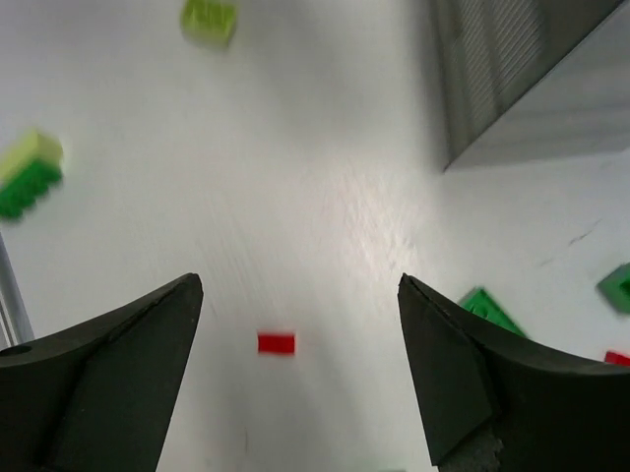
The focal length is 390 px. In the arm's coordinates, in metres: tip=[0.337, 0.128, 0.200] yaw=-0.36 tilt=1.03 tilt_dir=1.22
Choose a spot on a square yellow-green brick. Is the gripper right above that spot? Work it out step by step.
Square yellow-green brick: at (209, 22)
Going straight down, the gripper lands at: (310, 292)
Gap right in the image ≈ -0.091 m
Gap up in the image ≈ 0.236 m
Image right, in the arm's axes = (cos(yaw), sin(yaw)) = (cos(-0.36), sin(-0.36)) = (0.936, -0.352)
Image up, in the arm's axes = (-sin(yaw), cos(yaw)) = (0.352, 0.936)
Move = gap right × image right + gap up × image up = -0.091 × (0.936, -0.352) + 0.236 × (0.352, 0.936) = (-0.002, 0.253) m
New position = tip + move = (0.337, 0.128) + (-0.002, 0.253) = (0.335, 0.381) m
Distance to move = √((-0.002)² + 0.253²) = 0.253 m
Lined up (within 0.02 m)? 0.253 ≥ 0.02, so no
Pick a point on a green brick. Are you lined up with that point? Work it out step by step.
Green brick: at (477, 302)
Going straight down, the gripper lands at: (310, 292)
Gap right in the image ≈ 0.139 m
Gap up in the image ≈ -0.008 m
Image right, in the arm's axes = (cos(yaw), sin(yaw)) = (cos(-0.36), sin(-0.36)) = (0.936, -0.352)
Image up, in the arm's axes = (-sin(yaw), cos(yaw)) = (0.352, 0.936)
Move = gap right × image right + gap up × image up = 0.139 × (0.936, -0.352) + (-0.008) × (0.352, 0.936) = (0.127, -0.056) m
New position = tip + move = (0.337, 0.128) + (0.127, -0.056) = (0.464, 0.072) m
Distance to move = √(0.127² + (-0.056)²) = 0.139 m
Lined up (within 0.02 m)? 0.139 ≥ 0.02, so no
